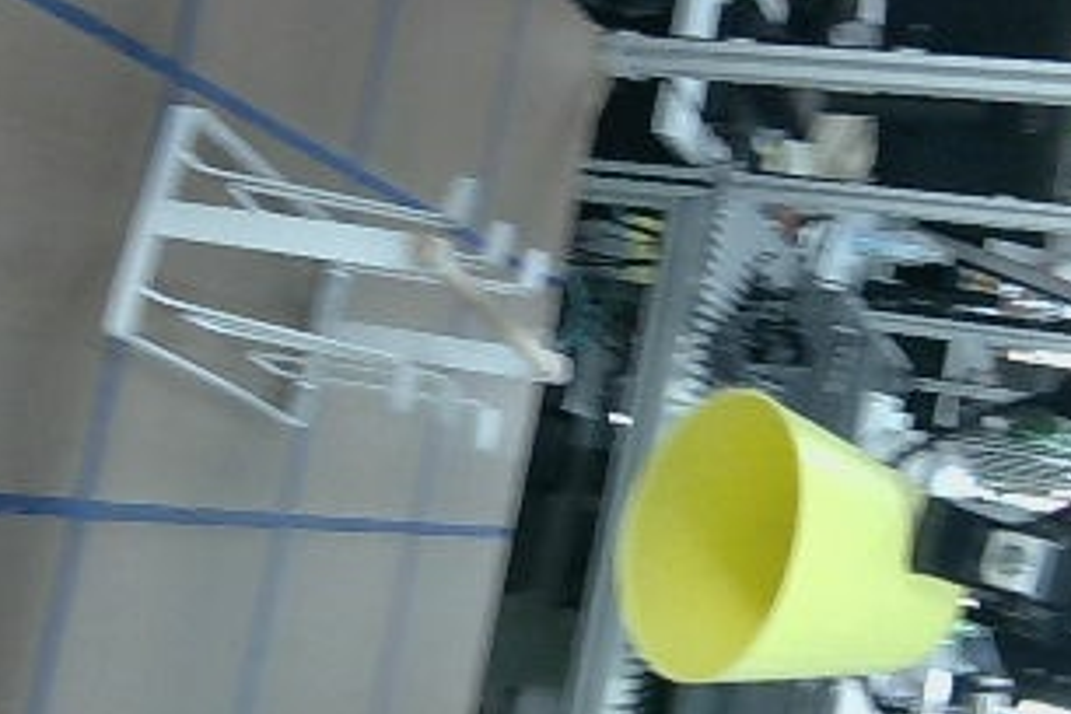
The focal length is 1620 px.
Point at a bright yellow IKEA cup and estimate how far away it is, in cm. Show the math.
Pixel: (768, 533)
Endpoints: (622, 541), (912, 527)
Apparent size = sqrt((912 - 622)^2 + (541 - 527)^2) = 290 px
Real size ≈ 9.5 cm
Depth = focal length * real size / apparent size = 1620 * 9.5 / 290 = 53.1 cm
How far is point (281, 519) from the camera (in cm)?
112.4
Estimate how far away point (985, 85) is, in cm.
136.3
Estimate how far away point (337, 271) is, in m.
1.13
